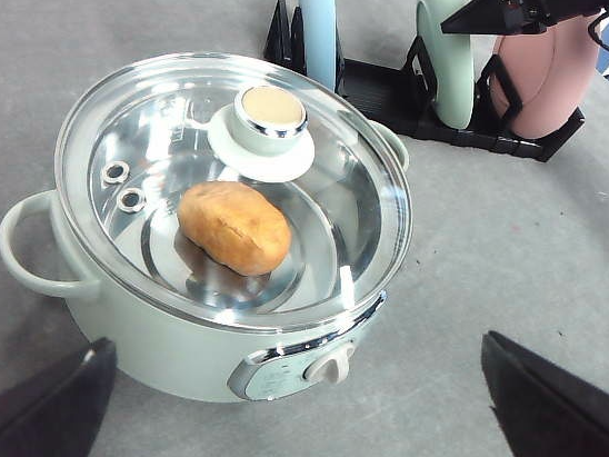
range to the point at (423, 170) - 631 mm
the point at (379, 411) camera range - 424 mm
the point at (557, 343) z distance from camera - 526 mm
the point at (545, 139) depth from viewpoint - 690 mm
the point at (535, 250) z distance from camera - 601 mm
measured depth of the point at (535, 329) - 527 mm
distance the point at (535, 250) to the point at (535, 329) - 113 mm
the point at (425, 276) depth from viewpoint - 527 mm
